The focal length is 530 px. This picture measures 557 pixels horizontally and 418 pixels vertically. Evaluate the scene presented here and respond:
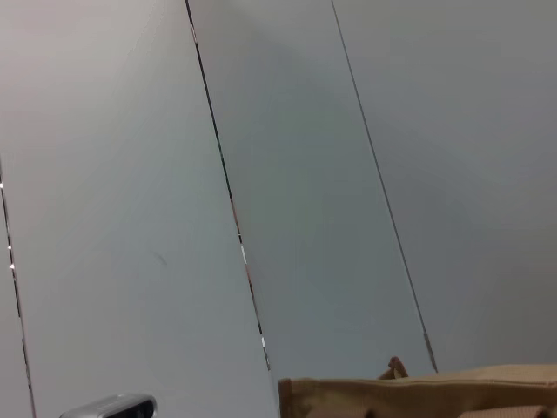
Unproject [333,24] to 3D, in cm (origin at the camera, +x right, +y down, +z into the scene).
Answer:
(7.0, -26.2, 75.0)

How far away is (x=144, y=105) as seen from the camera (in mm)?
992

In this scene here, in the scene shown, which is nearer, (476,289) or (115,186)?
(476,289)

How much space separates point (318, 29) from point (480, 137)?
0.323 meters

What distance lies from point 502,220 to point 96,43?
0.778 metres

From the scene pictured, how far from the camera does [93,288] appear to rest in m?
0.857

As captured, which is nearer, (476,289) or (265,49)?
(476,289)

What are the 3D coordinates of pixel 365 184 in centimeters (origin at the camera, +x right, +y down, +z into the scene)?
(11.3, -3.6, 72.9)

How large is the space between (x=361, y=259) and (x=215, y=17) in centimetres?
57.3

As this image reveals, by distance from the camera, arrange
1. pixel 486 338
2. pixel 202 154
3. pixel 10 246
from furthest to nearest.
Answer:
1. pixel 202 154
2. pixel 10 246
3. pixel 486 338

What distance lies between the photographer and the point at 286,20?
83.8 centimetres

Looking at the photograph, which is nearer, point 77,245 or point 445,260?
point 445,260

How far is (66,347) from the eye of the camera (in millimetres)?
813

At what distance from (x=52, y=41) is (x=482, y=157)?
0.760 meters

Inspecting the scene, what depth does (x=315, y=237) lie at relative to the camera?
833 millimetres

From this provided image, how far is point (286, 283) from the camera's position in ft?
2.968

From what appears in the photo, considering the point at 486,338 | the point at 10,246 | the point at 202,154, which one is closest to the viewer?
the point at 486,338

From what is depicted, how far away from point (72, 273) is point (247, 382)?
355 mm

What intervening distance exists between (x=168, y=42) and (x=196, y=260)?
0.442 metres

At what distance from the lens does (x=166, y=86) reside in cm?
102.7

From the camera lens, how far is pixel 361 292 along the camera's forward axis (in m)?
0.757

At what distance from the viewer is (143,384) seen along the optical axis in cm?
85.6

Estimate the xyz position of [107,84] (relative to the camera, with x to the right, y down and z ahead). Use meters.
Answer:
(-0.322, -0.228, 0.967)
